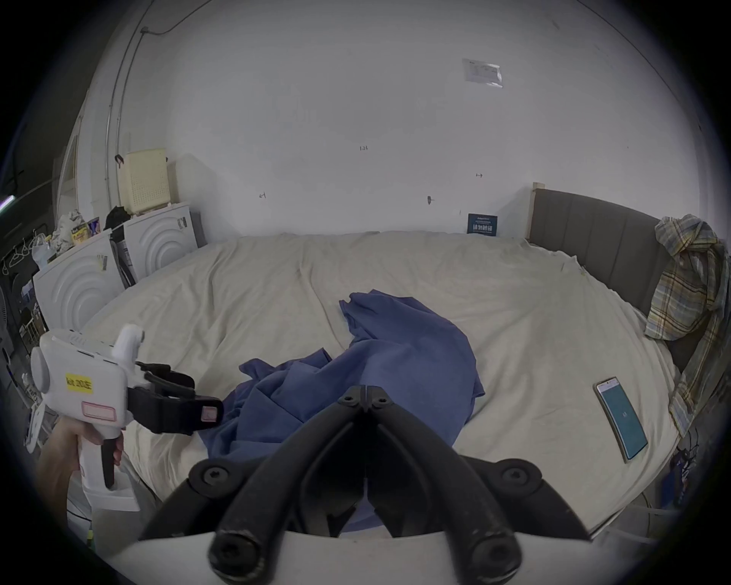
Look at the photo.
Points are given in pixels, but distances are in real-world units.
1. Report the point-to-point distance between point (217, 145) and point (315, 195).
Around 33.3 inches.
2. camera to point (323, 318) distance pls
Around 16.7 inches.
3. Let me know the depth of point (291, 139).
Around 38.5 inches.
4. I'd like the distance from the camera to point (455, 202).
Around 40.3 inches.
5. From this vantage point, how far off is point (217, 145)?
Around 39.6 inches.
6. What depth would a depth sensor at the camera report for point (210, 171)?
Around 43.2 inches.
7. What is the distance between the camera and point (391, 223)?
Around 44.5 inches.
